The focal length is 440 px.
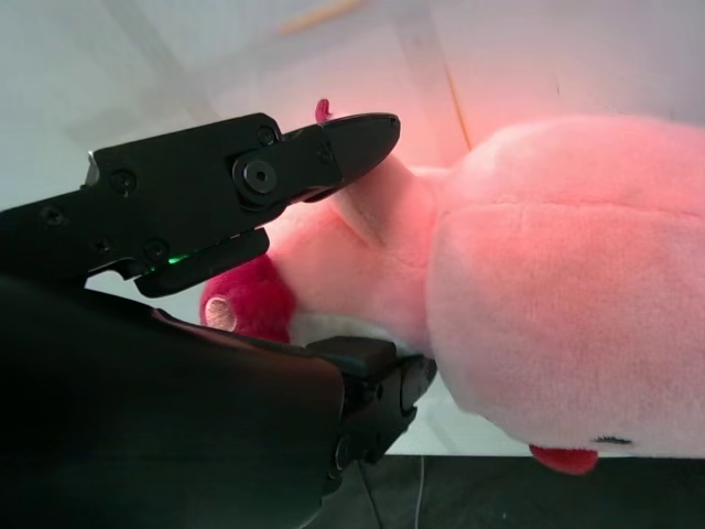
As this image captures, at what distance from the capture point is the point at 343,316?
133 mm

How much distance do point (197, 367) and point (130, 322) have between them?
0.012 m

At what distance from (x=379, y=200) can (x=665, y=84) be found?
0.109 metres

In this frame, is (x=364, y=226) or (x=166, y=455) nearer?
(x=166, y=455)

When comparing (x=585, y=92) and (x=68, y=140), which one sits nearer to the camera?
(x=585, y=92)

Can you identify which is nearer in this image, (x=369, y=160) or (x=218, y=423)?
(x=218, y=423)

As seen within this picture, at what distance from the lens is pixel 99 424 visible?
0.056 m

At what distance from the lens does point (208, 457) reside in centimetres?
6.6

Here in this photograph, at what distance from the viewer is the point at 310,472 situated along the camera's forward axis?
79 millimetres

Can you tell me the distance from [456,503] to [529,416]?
0.670 metres

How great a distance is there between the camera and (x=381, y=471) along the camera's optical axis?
730 mm

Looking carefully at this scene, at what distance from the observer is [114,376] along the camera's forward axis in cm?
5.7

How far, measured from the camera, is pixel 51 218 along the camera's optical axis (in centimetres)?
6.3

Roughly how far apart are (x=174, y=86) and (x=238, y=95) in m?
0.026

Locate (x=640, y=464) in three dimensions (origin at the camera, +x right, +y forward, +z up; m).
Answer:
(0.407, 0.613, -0.281)

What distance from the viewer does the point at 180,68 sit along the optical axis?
0.541 feet

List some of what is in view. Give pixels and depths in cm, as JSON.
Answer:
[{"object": "doll", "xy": [574, 276], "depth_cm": 9.3}]

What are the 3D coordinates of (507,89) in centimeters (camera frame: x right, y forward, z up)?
(5.4, 15.3, 6.3)
